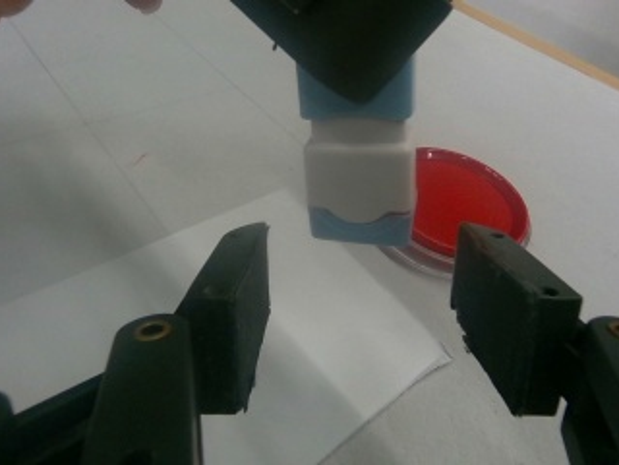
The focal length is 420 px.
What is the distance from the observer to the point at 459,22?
0.408 m

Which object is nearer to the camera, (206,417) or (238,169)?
(206,417)

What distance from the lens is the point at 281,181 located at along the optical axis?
0.703 ft

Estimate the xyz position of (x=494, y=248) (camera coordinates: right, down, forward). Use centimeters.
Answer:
(3.8, 0.3, 8.4)

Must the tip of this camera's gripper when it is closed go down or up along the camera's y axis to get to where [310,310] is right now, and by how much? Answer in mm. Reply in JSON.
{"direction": "down", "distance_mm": 24}

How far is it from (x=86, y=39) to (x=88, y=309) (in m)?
0.211

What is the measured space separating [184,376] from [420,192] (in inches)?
6.53

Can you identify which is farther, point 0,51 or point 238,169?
point 0,51

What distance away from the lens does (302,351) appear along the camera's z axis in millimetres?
153

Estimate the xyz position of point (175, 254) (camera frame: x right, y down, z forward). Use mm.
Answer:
(-55, 9, 175)

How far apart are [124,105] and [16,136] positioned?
0.181ft

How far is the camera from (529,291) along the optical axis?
6.9cm

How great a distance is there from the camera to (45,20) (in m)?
0.290

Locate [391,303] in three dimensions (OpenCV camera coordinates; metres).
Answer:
(0.034, 0.029, 0.172)

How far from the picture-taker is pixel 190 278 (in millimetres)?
168

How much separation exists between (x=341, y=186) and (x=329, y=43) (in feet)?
0.099

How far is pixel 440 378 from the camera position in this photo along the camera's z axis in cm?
15.2

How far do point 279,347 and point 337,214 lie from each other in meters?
0.076

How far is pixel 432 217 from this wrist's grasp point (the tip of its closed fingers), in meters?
0.091

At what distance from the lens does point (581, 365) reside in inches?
2.56

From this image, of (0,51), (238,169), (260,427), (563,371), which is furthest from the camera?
(0,51)

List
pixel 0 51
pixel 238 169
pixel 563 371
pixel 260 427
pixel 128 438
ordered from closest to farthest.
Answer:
1. pixel 128 438
2. pixel 563 371
3. pixel 260 427
4. pixel 238 169
5. pixel 0 51

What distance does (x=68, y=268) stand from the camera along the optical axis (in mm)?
165

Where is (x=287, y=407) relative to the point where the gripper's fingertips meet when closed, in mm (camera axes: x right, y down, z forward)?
(-20, 51, 27)

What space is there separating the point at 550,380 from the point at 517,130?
0.251 m

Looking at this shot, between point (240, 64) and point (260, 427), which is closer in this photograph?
point (260, 427)

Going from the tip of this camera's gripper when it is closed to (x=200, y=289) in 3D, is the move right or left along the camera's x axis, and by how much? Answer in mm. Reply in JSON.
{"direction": "left", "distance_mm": 32}
